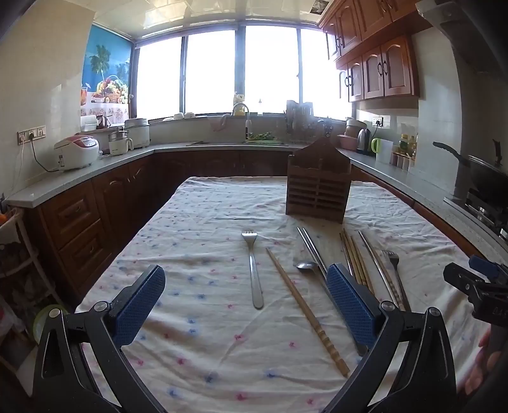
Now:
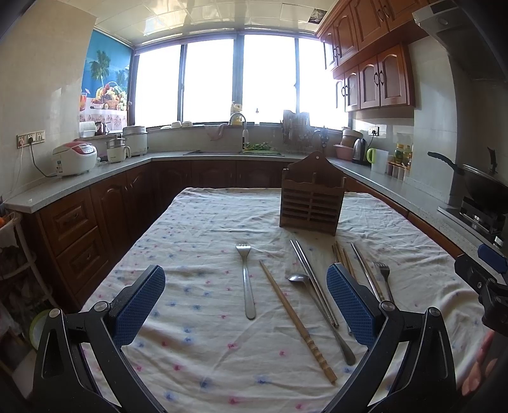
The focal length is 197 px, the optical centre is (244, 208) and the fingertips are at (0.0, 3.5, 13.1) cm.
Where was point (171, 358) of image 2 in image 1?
[174, 351]
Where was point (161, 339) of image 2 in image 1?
[163, 331]
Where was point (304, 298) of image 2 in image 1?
[314, 286]
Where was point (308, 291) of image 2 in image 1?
[317, 279]
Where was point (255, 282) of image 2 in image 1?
[262, 270]
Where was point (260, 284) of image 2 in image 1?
[267, 272]
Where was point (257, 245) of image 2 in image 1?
[263, 232]
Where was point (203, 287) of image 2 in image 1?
[208, 276]
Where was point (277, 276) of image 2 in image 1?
[285, 264]
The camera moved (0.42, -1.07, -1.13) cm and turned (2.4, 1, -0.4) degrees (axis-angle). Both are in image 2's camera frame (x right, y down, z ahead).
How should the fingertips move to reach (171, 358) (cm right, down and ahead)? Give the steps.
Same point in image 1: (174, 351)
Lens distortion: too large to triangulate
Depth ≈ 15.6 cm
Right of the camera ≈ -7.9 cm
Down from the camera ≈ 16.3 cm
From the fingertips = (right, down, depth) − fingertips = (-7.9, 16.3, 15.6) − (0.0, 3.5, 13.1) = (-7.9, 12.8, 2.5) cm
Between the fingers? no
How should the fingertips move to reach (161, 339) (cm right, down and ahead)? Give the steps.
Same point in image 1: (163, 331)
Lens distortion: too large to triangulate
Depth ≈ 17.7 cm
Right of the camera ≈ -9.8 cm
Down from the camera ≈ 15.4 cm
From the fingertips = (right, down, depth) − fingertips = (-9.8, 15.4, 17.7) − (0.0, 3.5, 13.1) = (-9.8, 11.9, 4.6) cm
Between the fingers? no
